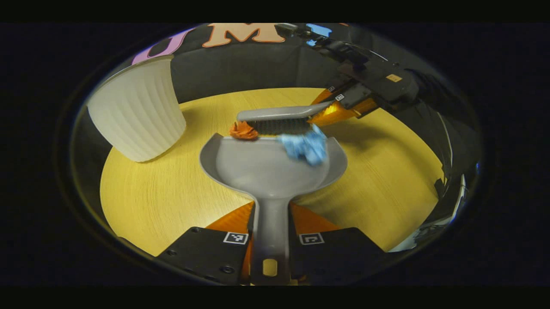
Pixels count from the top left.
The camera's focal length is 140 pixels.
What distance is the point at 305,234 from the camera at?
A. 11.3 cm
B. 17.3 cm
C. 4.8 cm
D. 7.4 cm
D. 7.4 cm
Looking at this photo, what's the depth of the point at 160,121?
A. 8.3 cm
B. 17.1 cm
B. 17.1 cm
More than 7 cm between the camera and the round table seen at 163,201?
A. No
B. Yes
B. Yes
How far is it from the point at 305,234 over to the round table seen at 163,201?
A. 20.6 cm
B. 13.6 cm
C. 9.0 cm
A. 20.6 cm
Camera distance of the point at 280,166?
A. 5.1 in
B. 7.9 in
B. 7.9 in
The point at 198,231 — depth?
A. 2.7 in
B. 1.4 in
A. 2.7 in
